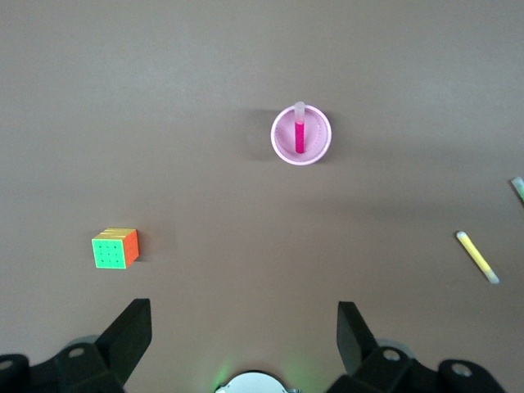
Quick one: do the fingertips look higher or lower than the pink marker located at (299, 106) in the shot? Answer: Lower
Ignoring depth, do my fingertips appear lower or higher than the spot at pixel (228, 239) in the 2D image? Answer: Lower
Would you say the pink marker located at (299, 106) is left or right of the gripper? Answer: Right
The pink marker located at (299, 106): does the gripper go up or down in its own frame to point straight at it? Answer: Up
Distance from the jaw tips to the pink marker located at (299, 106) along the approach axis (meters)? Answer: 0.304 meters
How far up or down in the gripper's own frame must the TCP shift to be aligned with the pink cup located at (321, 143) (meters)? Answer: 0.122 meters up
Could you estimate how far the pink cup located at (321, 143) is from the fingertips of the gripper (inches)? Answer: 15.6 inches
